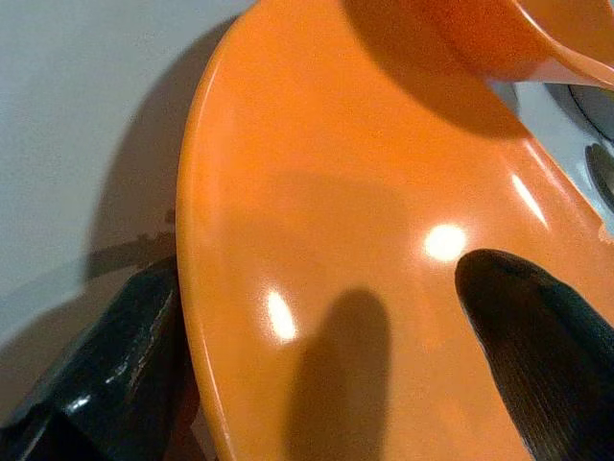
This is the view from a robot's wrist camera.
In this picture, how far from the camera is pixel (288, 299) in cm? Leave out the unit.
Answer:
9.4
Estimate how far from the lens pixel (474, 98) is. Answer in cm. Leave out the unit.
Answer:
17.4
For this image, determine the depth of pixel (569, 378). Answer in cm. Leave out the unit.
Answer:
6.5
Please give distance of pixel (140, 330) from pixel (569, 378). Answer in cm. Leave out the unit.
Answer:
7.2
